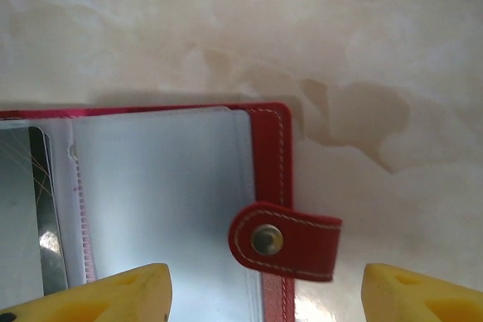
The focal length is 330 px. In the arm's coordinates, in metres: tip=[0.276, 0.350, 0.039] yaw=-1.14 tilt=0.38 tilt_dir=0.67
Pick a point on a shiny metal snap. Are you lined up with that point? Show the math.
Shiny metal snap: at (268, 237)
Spot straight below the gripper: (269, 267)
Gap right in the image ~ 0.000 m
Gap up in the image ~ 0.010 m
Image right, in the arm's axes = (cos(yaw), sin(yaw)) = (cos(-1.14), sin(-1.14)) = (0.418, -0.909)
Image up, in the arm's axes = (-sin(yaw), cos(yaw)) = (0.909, 0.418)
Move = gap right * image right + gap up * image up = 0.000 * (0.418, -0.909) + 0.010 * (0.909, 0.418) = (0.009, 0.004) m
Goal = tip + move = (0.276, 0.350) + (0.009, 0.004) = (0.285, 0.354) m
Length of the move = sqrt(0.009**2 + 0.004**2) = 0.010 m
Lined up (within 0.02 m)? 0.010 < 0.02, so yes
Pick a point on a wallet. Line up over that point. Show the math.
Wallet: at (181, 186)
Spot straight below the gripper: (269, 267)
Gap right in the image ~ -0.034 m
Gap up in the image ~ 0.022 m
Image right, in the arm's axes = (cos(yaw), sin(yaw)) = (cos(-1.14), sin(-1.14)) = (0.418, -0.909)
Image up, in the arm's axes = (-sin(yaw), cos(yaw)) = (0.909, 0.418)
Move = gap right * image right + gap up * image up = -0.034 * (0.418, -0.909) + 0.022 * (0.909, 0.418) = (0.006, 0.040) m
Goal = tip + move = (0.276, 0.350) + (0.006, 0.040) = (0.282, 0.390) m
Length of the move = sqrt(0.006**2 + 0.040**2) = 0.040 m
Already lined up (within 0.02 m)? 0.040 >= 0.02, so no
